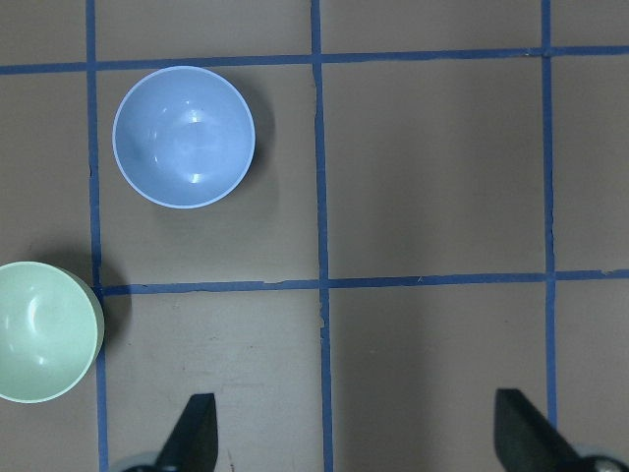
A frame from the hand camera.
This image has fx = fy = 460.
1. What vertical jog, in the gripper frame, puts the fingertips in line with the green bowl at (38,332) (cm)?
7.9cm down
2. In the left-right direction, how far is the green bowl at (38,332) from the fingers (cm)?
31.0cm to the left
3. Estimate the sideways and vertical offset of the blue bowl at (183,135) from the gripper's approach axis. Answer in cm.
15.6cm to the left, then 12.8cm up
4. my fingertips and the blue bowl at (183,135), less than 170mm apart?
no
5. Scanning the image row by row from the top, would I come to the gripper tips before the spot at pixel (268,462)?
yes
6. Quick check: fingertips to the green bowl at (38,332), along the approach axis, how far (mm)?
312mm
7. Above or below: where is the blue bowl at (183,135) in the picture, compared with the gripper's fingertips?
above
